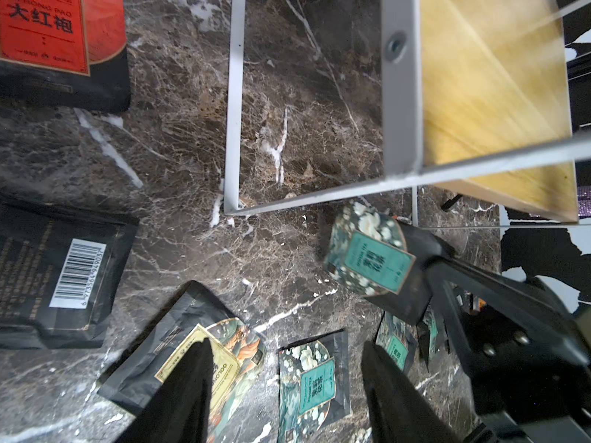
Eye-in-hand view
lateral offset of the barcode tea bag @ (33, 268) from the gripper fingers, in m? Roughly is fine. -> Left 0.14 m.
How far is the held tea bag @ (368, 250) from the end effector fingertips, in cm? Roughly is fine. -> ~12 cm.
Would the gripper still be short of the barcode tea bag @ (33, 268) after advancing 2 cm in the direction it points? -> Yep.
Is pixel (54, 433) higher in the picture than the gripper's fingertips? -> Nope.
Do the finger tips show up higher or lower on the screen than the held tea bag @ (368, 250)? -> Lower.
